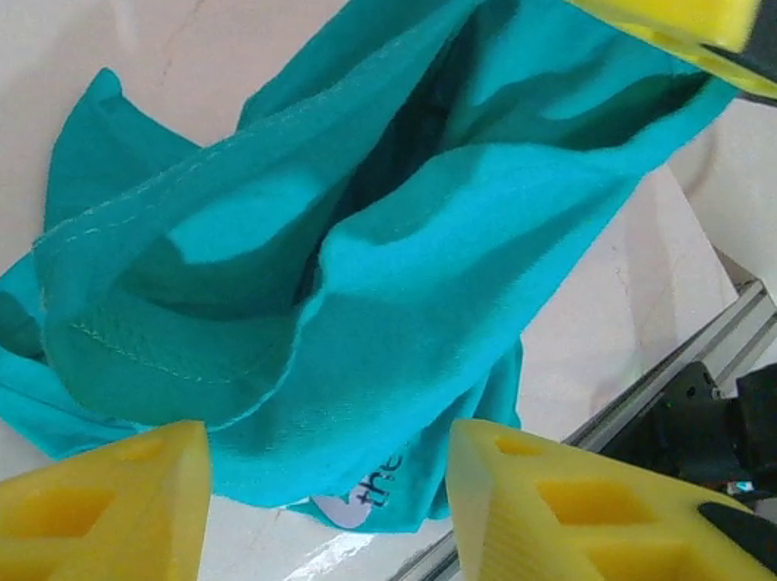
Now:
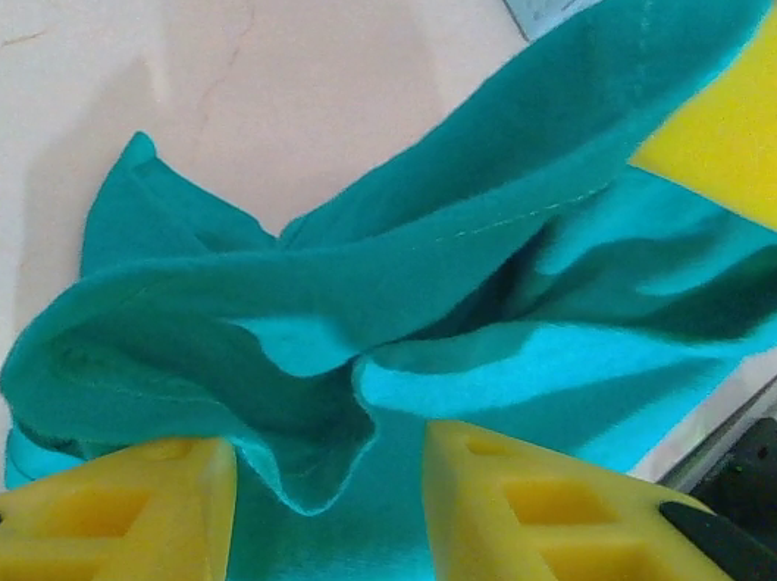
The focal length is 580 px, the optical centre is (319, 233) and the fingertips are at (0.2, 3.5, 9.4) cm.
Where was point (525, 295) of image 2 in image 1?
[456, 129]
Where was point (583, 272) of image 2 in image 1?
[502, 105]
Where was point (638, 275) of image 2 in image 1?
[546, 101]
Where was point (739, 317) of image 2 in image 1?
[634, 129]
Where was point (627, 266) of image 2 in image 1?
[537, 94]
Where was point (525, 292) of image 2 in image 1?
[456, 126]
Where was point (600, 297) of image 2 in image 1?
[517, 125]
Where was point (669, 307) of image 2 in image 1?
[572, 129]
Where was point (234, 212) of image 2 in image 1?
[198, 150]
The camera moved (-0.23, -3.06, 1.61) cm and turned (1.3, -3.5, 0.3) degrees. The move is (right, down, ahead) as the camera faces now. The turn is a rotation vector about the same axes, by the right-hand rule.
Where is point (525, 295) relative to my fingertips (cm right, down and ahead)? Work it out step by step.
In image 1: (456, 129)
Lens distortion: small
Corrected for the turn = (456, 129) rotated by (-1.3, 3.5, -0.3) degrees = (493, 140)
Shift in y = 140 - 295 = -155 px
Pixels from centre = 140 - 233 = -93 px
Depth = (focal length * move down - pixels from centre * move ahead) / shift = (580 * (-3.06) - (-93) * 1.61) / (-155) = (-1774.8 - (-149.73)) / (-155) = -1625.07 / (-155) = 10.5 cm
Right of the camera = (x - centre x) * depth / focal length = (525 - 319) * 10.5 / 580 = 3.7 cm
Down from the camera = (y - centre y) * depth / focal length = (295 - 233) * 10.5 / 580 = 1.1 cm
From the fingertips = (right, down, depth) - fingertips = (3.7, 1.1, 10.5) - (0.2, 3.5, 9.4) = (3.5, -2.4, 1.1) cm
If I closed now, would that point be between the fingertips? no
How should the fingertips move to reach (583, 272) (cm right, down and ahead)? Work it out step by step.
In image 1: (502, 105)
Lens distortion: small
Corrected for the turn = (502, 105) rotated by (-1.3, 3.5, -0.3) degrees = (540, 115)
Shift in y = 115 - 272 = -157 px
Pixels from centre = 115 - 233 = -118 px
Depth = (focal length * move down - pixels from centre * move ahead) / shift = (580 * (-3.06) - (-118) * 1.61) / (-157) = (-1774.8 - (-189.98)) / (-157) = -1584.82 / (-157) = 10.1 cm
Right of the camera = (x - centre x) * depth / focal length = (583 - 319) * 10.1 / 580 = 4.6 cm
Down from the camera = (y - centre y) * depth / focal length = (272 - 233) * 10.1 / 580 = 0.7 cm
From the fingertips = (right, down, depth) - fingertips = (4.6, 0.7, 10.1) - (0.2, 3.5, 9.4) = (4.4, -2.8, 0.7) cm
If I closed now, would that point be between the fingertips? no
